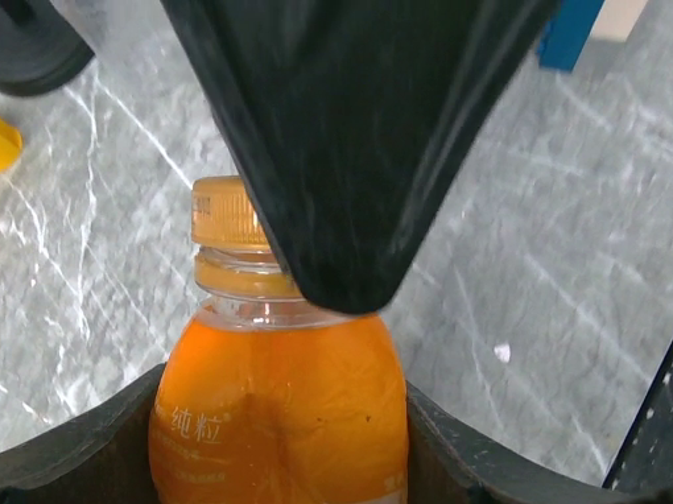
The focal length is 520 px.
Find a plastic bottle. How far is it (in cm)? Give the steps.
Position in the image: (281, 475)
Opposite edges: (153, 406), (405, 404)
Size in pixels = √((405 − 153)² + (406 − 404)²) = 252 px
True size ≈ 5.3 cm
Depth = focal length × true size ÷ size in pixels = 520 × 5.3 ÷ 252 = 10.9 cm
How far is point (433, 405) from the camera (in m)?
0.110
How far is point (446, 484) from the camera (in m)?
0.084
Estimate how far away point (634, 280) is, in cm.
28.1
